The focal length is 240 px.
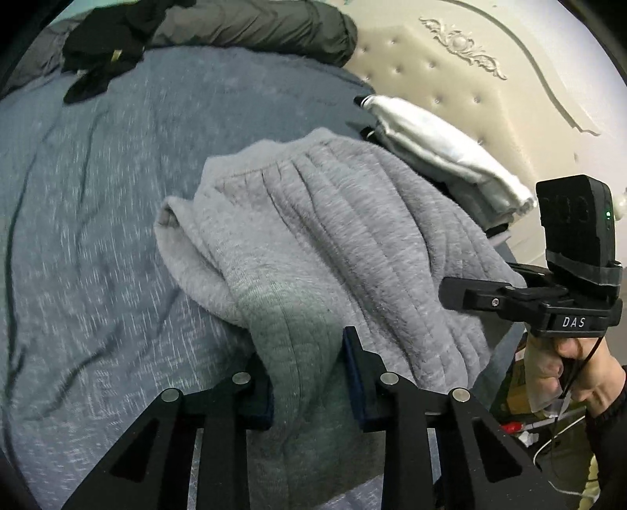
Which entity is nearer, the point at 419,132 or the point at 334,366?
the point at 334,366

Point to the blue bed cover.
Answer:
(86, 235)

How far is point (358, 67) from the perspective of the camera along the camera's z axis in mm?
705

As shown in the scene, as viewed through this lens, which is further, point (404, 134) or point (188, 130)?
point (404, 134)

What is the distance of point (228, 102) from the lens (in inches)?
13.70

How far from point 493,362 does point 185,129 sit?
0.63 metres

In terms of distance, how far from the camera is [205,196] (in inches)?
5.91

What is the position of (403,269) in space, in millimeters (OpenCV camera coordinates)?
(48, 3, 121)

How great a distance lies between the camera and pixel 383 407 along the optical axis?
0.202 feet

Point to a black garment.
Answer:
(98, 63)

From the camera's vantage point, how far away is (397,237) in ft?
0.41

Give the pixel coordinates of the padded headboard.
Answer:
(450, 79)

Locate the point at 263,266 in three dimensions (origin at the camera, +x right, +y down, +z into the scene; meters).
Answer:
(-0.023, 0.001, 0.106)

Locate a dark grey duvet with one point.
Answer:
(255, 28)

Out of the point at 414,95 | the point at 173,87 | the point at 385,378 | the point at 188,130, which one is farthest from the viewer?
the point at 414,95

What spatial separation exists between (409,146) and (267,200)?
0.34m

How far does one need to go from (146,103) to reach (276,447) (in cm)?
47.9

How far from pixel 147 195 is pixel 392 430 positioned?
27.6 centimetres

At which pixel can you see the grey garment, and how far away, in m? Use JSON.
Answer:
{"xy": [333, 243], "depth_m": 0.128}

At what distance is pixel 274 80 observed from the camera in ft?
1.56

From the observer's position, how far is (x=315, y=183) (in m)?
0.14

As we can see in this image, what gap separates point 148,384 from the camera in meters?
0.13
